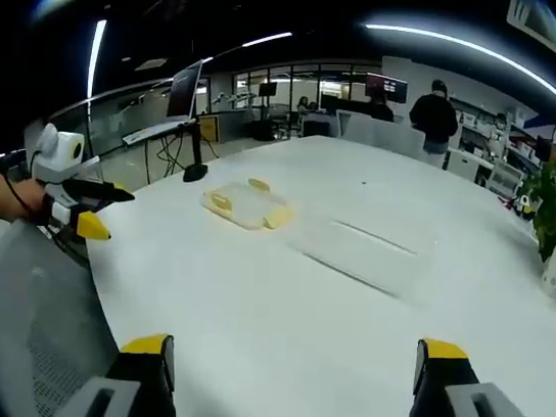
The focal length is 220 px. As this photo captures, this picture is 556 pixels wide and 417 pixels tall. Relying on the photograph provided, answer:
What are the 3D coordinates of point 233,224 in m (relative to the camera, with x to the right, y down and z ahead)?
(-0.076, 0.026, 0.361)

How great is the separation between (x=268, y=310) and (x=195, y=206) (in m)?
0.285

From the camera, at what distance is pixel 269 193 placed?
452 mm

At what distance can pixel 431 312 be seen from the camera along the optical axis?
186mm

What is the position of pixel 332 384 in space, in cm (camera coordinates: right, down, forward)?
(4.5, 14.9, 13.4)

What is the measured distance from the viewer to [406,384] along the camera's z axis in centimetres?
11.9

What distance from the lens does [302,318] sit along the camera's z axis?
0.200 meters

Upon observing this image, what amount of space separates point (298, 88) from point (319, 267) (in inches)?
209.72

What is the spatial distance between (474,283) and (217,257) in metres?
0.397

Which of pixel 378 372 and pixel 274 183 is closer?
pixel 378 372

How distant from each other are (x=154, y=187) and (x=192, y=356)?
50.2 centimetres

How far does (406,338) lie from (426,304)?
6.4 centimetres

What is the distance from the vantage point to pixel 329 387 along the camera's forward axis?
13.2 centimetres

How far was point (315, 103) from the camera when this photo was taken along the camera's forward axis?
4553mm

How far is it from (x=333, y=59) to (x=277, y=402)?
5.431 m

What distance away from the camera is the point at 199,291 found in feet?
0.762

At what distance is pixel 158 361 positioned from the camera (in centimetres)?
6.6

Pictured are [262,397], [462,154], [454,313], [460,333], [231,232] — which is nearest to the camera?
[262,397]

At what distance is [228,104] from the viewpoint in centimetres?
510.3

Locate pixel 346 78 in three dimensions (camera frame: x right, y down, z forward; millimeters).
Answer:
(1455, -2973, 4005)

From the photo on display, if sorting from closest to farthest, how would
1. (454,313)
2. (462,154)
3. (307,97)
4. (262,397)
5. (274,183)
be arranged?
(262,397) < (454,313) < (274,183) < (462,154) < (307,97)

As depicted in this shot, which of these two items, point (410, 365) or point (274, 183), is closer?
point (410, 365)
